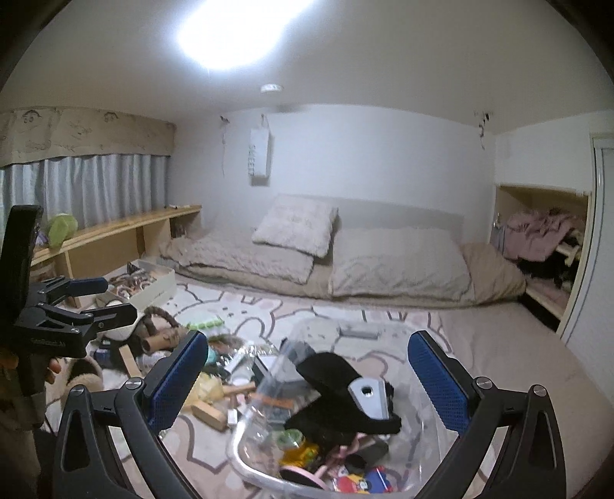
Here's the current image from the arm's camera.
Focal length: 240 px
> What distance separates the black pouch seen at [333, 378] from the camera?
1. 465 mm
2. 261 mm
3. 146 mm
1
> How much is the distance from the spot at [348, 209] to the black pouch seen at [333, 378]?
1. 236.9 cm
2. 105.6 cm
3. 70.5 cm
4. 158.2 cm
2
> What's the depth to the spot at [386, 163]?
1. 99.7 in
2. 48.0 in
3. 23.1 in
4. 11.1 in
2
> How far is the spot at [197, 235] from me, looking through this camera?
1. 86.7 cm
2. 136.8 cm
2
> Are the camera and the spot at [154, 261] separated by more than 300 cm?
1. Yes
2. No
2
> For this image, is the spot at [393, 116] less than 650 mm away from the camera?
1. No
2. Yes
1
